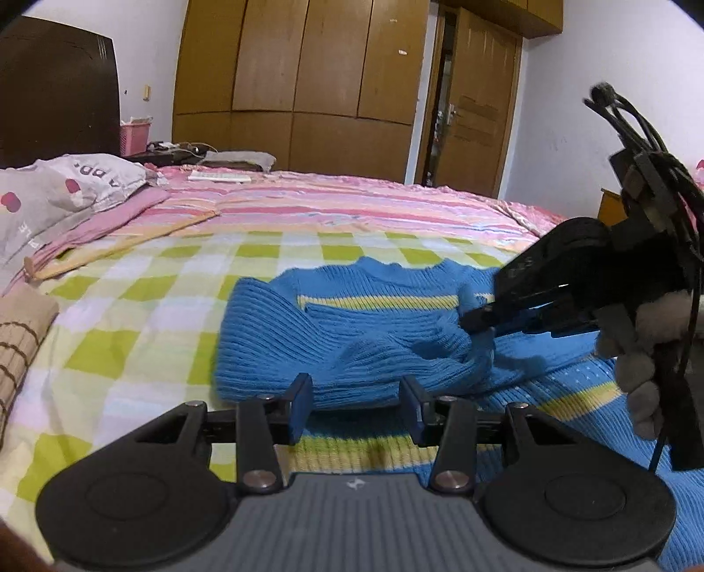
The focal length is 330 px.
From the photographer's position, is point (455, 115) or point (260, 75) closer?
point (260, 75)

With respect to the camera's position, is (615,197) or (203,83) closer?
(615,197)

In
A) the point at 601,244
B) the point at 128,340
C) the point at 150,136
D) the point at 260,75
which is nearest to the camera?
the point at 601,244

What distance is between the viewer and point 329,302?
297mm

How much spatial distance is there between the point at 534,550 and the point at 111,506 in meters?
0.08

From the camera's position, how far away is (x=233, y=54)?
1.55 meters

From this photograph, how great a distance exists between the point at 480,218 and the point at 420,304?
60.6cm

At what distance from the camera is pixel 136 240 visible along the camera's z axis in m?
0.43

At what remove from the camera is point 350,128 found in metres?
1.97

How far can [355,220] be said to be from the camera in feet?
2.02

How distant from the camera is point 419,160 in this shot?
264.5 cm

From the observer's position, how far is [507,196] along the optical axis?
2921mm

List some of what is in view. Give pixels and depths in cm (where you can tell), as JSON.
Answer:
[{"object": "small blue ribbed sweater", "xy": [352, 335]}, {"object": "green-checked sheet", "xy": [145, 308], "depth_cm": 25.8}, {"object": "pink striped quilt", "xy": [352, 198]}, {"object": "folded beige striped cloth", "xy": [22, 343]}, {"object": "wooden wardrobe", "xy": [299, 66], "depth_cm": 168.5}]

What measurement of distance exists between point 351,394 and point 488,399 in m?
0.11

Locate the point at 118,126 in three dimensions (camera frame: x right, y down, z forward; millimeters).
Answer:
(-946, -720, 907)

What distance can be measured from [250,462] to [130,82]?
1.88 meters

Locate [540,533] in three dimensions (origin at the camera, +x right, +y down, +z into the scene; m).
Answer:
(0.032, 0.039, 0.040)

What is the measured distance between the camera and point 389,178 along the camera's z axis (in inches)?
87.09
